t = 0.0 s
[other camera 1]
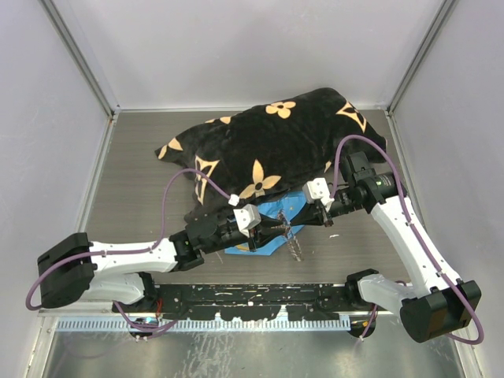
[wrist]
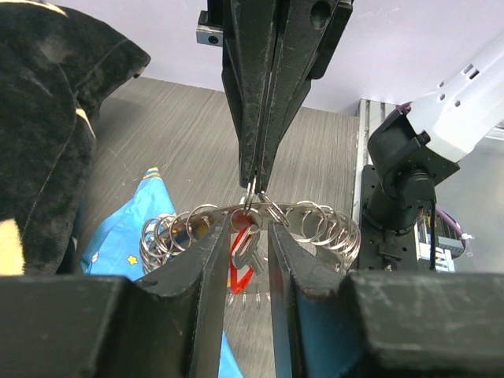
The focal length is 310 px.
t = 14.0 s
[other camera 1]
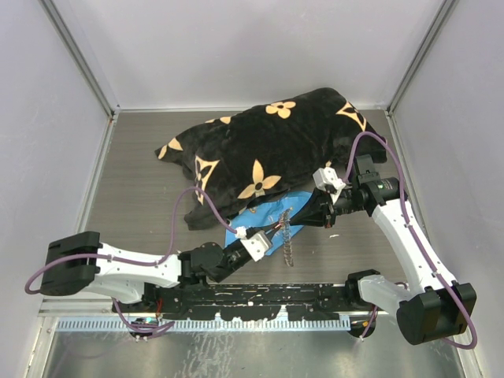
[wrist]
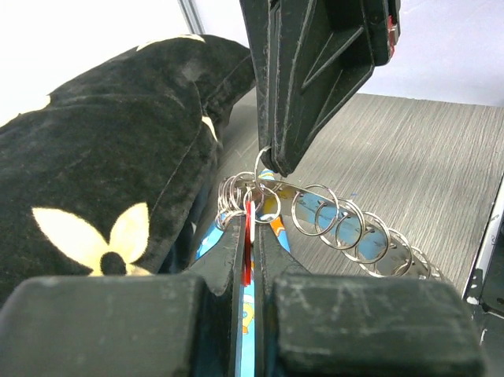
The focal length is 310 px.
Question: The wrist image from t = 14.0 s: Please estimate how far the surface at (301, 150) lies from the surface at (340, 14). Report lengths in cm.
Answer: 6.8

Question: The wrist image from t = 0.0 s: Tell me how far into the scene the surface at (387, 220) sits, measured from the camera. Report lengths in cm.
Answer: 38.8

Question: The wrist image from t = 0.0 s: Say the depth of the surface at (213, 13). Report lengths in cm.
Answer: 16.5

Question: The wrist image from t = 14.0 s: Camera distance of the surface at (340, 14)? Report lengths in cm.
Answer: 14.5

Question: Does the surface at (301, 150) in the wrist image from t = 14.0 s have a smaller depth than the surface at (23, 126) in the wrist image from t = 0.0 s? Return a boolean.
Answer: true

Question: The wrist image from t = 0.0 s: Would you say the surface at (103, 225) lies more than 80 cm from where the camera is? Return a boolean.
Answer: false

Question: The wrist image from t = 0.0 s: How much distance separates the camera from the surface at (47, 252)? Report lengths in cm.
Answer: 26.5

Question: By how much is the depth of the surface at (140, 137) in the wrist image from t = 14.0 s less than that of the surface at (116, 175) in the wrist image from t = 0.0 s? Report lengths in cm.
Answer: 10.7

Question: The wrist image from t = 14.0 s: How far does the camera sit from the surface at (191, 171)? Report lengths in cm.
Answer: 38.9

